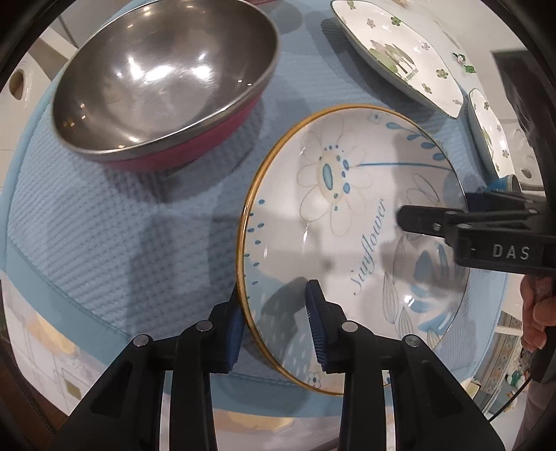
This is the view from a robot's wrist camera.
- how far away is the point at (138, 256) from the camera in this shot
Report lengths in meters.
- 0.127 meters.
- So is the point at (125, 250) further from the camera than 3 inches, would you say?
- Yes.
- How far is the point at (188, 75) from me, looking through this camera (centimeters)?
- 12.9 centimeters.
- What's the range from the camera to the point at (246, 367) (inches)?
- 5.4 inches.
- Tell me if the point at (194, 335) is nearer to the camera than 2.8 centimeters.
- No.
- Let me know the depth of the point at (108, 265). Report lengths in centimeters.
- 12.1 centimeters.
